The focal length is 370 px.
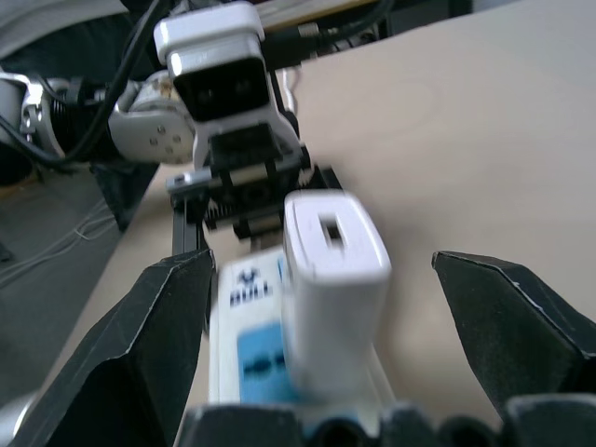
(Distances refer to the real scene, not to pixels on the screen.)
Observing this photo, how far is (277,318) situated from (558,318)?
0.105 metres

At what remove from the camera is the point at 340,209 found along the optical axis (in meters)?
0.116

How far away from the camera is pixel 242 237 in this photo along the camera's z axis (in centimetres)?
22.8

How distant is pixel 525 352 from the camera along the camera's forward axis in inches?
2.67

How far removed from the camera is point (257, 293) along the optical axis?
0.163 m

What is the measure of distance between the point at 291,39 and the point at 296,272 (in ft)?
0.417

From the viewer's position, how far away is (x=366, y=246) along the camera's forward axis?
0.324 ft

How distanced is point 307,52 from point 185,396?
6.31 inches

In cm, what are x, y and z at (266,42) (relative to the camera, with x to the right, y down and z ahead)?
(-1.3, -8.6, 17.3)

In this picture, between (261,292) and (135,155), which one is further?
(135,155)

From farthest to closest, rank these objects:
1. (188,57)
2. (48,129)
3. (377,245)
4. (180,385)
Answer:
(48,129)
(188,57)
(377,245)
(180,385)

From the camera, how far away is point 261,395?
0.127 metres

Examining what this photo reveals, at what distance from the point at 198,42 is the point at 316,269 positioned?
114 millimetres

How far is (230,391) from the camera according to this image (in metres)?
0.130

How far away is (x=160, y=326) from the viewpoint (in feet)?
0.219

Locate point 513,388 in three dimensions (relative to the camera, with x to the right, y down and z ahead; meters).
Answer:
(0.043, 0.032, 0.071)

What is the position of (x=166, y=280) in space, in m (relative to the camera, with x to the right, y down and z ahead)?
(-0.026, 0.011, 0.074)

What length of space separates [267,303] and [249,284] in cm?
1.4

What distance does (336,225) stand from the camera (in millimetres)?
110

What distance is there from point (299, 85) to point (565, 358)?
52.4 centimetres

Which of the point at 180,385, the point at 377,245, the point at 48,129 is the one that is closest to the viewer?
the point at 180,385

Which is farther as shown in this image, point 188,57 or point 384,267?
point 188,57

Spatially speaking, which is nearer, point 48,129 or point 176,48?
point 176,48
